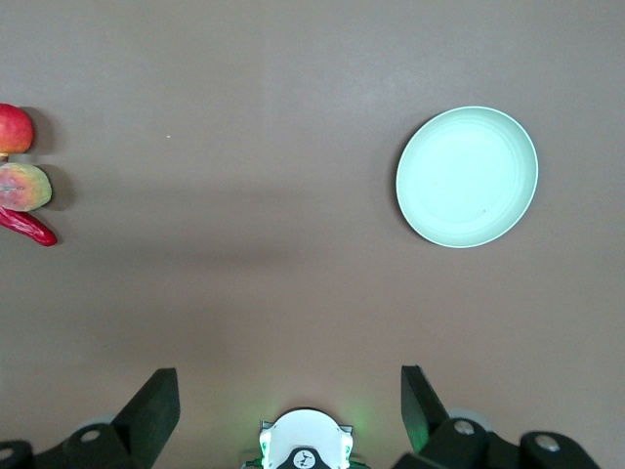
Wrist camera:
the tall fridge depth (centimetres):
no tall fridge visible
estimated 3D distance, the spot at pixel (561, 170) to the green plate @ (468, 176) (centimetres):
15.1
